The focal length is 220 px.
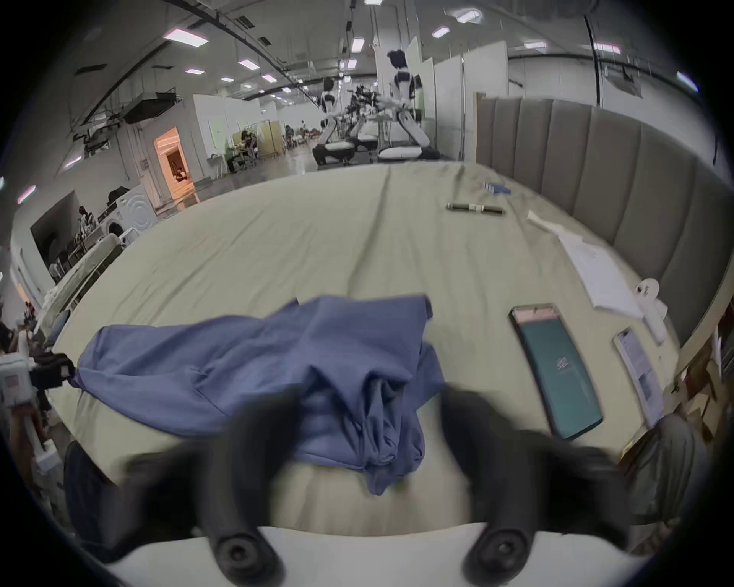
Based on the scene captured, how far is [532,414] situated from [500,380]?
49mm

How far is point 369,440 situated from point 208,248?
514 millimetres

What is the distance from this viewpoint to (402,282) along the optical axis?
0.279 m

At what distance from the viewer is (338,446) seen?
0.138 metres

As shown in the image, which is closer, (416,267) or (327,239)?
(416,267)

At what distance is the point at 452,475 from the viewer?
0.393 feet

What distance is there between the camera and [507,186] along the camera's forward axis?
57.7 cm

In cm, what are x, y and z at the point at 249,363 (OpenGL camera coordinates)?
(-12.8, -7.5, -20.7)

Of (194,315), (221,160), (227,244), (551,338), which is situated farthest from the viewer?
(221,160)

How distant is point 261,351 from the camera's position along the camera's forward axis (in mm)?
215

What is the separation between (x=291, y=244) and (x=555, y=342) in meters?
0.428

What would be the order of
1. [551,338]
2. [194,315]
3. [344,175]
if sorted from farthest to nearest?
[344,175] → [194,315] → [551,338]

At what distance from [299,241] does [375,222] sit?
5.86 inches

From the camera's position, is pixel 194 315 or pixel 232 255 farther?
pixel 232 255

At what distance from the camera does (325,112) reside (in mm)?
2704

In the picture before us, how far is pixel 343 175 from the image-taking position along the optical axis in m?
0.735

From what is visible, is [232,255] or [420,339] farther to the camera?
[232,255]

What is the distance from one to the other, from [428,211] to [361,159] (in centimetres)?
357.9

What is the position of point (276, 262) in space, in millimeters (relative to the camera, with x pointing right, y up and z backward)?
(-148, 51, -335)

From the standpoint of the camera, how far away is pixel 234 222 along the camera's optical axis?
51.1 centimetres

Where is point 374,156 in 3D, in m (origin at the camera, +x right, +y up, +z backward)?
(0.132, 2.541, -3.499)

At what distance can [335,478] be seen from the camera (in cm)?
12.8

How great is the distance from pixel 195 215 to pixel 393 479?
3.453 feet
